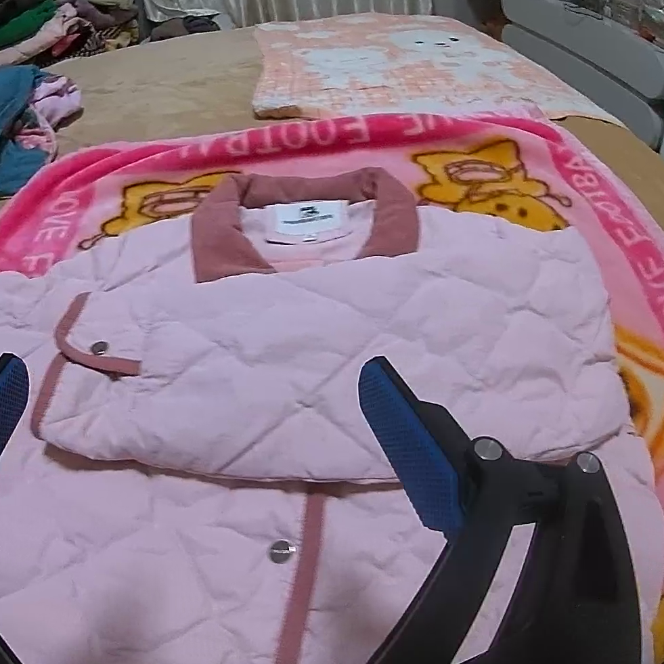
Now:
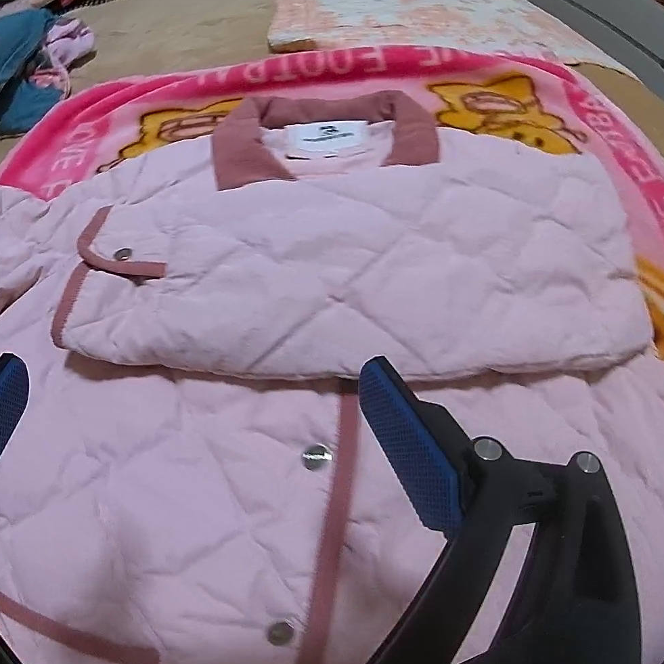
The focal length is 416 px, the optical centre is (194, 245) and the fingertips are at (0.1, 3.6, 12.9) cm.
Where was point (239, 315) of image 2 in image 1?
[209, 419]
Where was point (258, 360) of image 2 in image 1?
[227, 464]
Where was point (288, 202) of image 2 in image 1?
[261, 298]
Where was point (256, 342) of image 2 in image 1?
[225, 448]
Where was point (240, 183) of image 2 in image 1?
[216, 275]
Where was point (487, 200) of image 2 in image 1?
[461, 294]
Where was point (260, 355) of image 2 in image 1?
[229, 459]
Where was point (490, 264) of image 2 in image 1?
[461, 362]
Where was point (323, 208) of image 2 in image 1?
[296, 306]
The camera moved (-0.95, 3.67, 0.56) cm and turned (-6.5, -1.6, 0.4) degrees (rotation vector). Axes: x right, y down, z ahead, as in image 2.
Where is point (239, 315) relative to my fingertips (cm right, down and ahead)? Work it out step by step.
In image 1: (209, 419)
Lens distortion: too large to triangulate
Estimated depth ≈ 23.6 cm
Right of the camera = (x − centre x) × depth / focal length = (239 − 194) × 23.6 / 416 = 2.6 cm
Down from the camera = (y − centre y) × depth / focal length = (315 − 245) × 23.6 / 416 = 4.0 cm
From the fingertips = (right, down, depth) − fingertips = (2.6, 4.0, 23.6) − (0.1, 3.6, 12.9) = (2.5, 0.4, 10.7) cm
Would closing now pinch that exact spot? no
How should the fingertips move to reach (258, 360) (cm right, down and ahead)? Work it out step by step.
In image 1: (227, 464)
Lens distortion: too large to triangulate
Estimated depth ≈ 22.7 cm
Right of the camera ≈ 3.6 cm
Down from the camera ≈ 6.5 cm
From the fingertips = (right, down, depth) − fingertips = (3.6, 6.5, 22.7) − (0.1, 3.6, 12.9) = (3.5, 2.9, 9.8) cm
Would closing now pinch that exact spot? no
